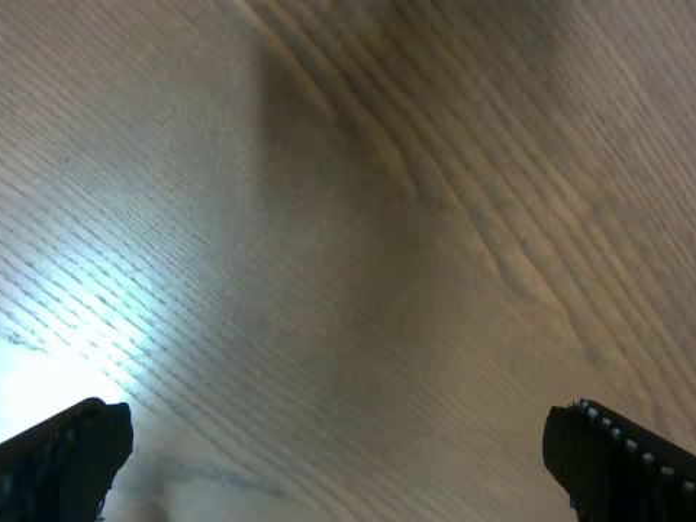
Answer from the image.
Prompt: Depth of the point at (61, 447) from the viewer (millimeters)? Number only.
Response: 78

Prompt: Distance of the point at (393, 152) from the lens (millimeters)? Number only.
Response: 252

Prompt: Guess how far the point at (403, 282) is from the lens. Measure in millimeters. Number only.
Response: 269

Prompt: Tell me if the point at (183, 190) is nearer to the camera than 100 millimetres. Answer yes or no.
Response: No.

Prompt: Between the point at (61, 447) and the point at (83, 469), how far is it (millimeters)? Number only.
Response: 9

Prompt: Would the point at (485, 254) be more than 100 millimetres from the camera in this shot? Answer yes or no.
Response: Yes.

